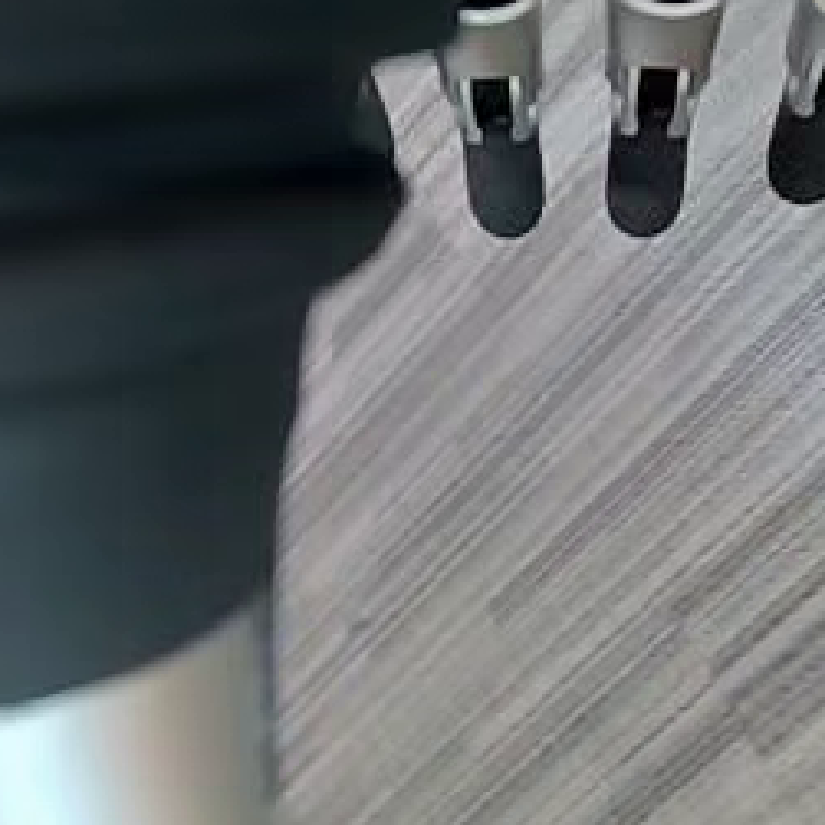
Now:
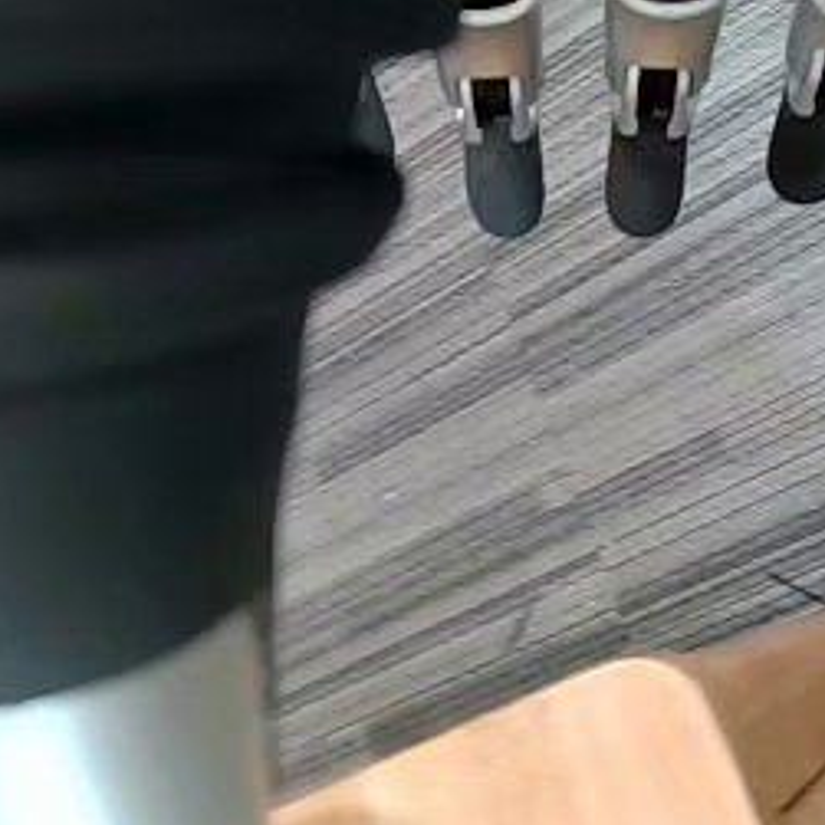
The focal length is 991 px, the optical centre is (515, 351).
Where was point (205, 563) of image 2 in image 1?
on the gripper
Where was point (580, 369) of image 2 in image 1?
[798, 718]
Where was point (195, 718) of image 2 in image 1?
on the gripper
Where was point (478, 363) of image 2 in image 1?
[686, 727]
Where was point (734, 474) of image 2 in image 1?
out of view
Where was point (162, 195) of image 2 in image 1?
on the gripper
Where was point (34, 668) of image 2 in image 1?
on the gripper
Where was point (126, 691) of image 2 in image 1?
on the gripper
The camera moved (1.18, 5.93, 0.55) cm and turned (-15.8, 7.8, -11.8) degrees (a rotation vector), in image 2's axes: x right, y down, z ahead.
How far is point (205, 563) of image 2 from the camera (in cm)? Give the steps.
Same point in image 1: it moves with the camera, so can't triangulate
Estimated depth ≈ 6.5 cm
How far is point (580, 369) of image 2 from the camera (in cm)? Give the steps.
Same point in image 1: (798, 718)
Lens distortion: small
Corrected for the turn = (798, 718) rotated by (15.8, -7.8, 11.8) degrees = (597, 457)
Shift in y = 457 − 369 = 88 px
Pixels from centre = 457 − 351 = 106 px
Depth = (focal length × move down − pixels from centre × move ahead) ÷ shift = (991 × 5.93 − 106 × 0.55) ÷ 88 = (5876.63 − 58.3) ÷ 88 = 5818.33 ÷ 88 = 66.1 cm
